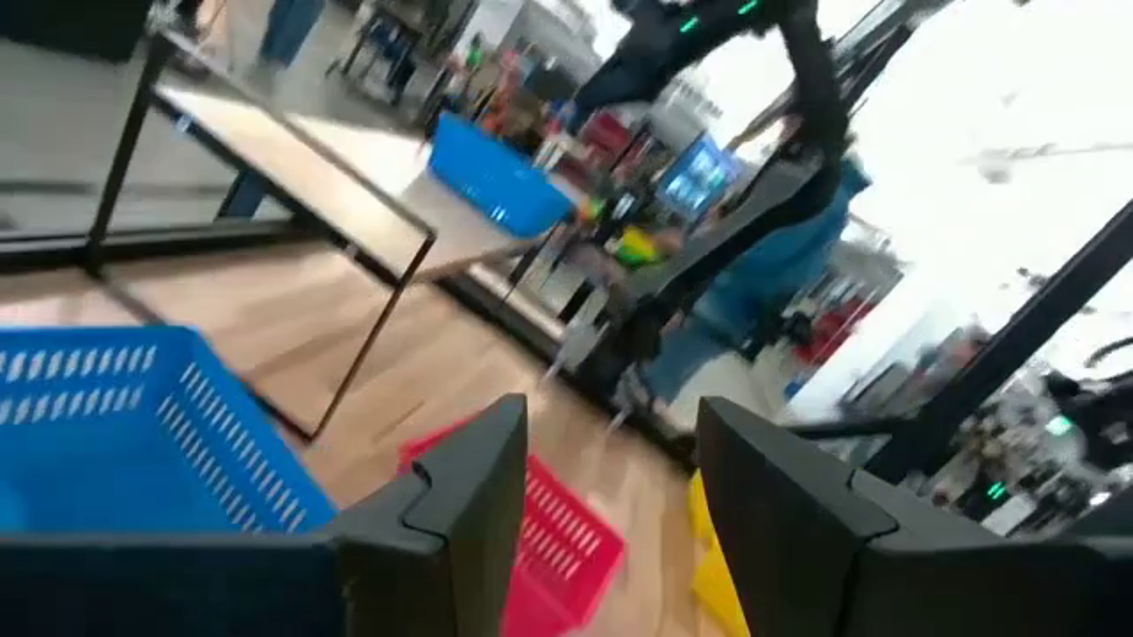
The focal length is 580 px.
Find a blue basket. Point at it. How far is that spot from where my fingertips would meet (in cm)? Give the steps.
Where the fingertips would meet: pixel (623, 424), depth ≈ 11.0 cm
Blue basket: pixel (482, 168), depth ≈ 60.1 cm
Ahead = object depth − fingertip depth = 60.1 − 11.0 = 49.1 cm
Right of the fingertips ≈ -10.3 cm
Down from the fingertips ≈ -18.1 cm
Straight-line distance = √(ahead² + right² + down²) = √(49.1² + (-10.3)² + (-18.1)²) = 53.3 cm
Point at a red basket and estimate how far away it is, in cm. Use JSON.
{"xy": [572, 549], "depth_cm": 42.6}
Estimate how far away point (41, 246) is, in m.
0.365
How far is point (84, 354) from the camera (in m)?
0.285
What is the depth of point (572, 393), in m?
0.750
